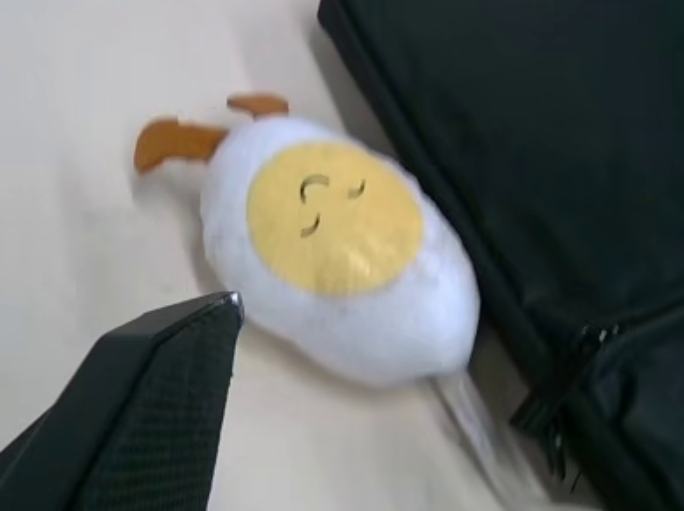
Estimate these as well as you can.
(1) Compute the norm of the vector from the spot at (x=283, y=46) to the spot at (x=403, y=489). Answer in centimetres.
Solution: 19.7 centimetres
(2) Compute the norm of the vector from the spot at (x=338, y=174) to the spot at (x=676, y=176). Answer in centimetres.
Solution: 11.3 centimetres
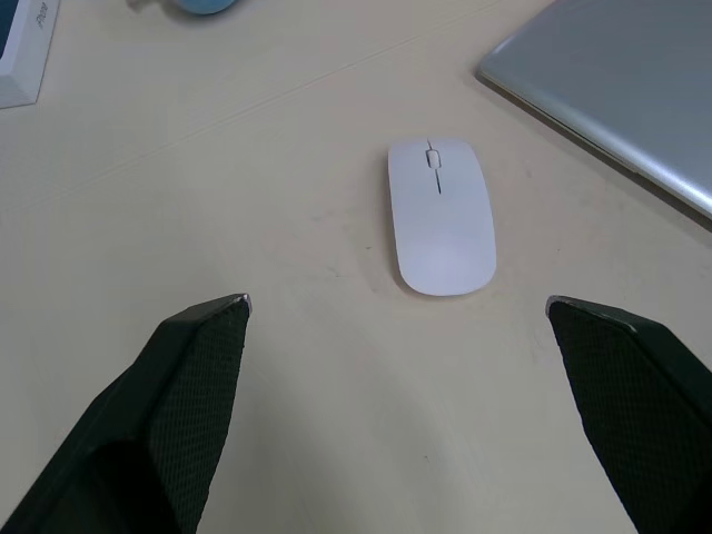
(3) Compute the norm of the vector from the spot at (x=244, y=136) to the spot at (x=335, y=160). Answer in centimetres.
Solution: 7.3 centimetres
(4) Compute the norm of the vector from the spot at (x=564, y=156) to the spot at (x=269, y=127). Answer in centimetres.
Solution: 20.4 centimetres
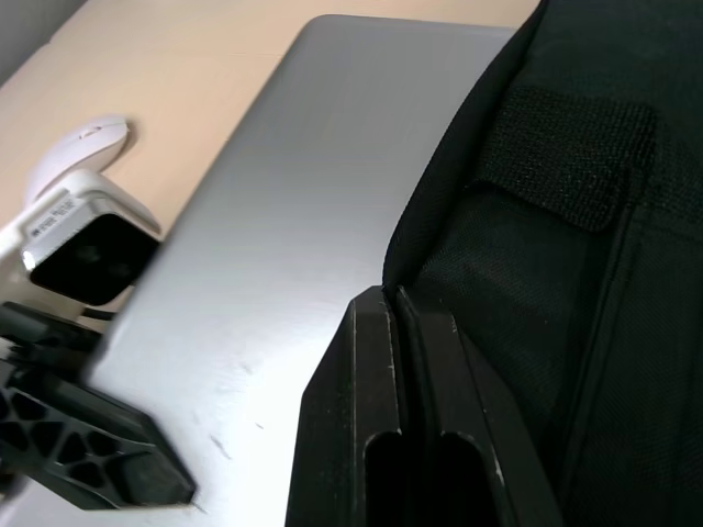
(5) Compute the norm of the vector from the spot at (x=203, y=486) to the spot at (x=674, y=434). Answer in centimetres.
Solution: 10.7 centimetres
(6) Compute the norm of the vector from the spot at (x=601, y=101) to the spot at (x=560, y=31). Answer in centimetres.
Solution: 4.1 centimetres
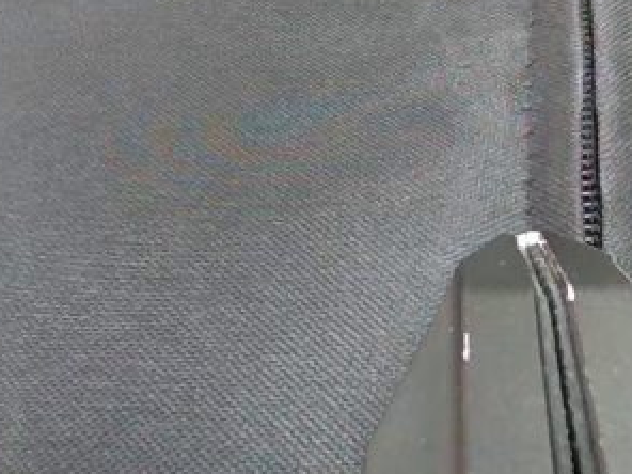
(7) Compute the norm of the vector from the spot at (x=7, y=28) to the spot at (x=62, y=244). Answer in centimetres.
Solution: 5.1 centimetres
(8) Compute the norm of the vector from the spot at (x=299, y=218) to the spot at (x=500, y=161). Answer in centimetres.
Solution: 3.0 centimetres
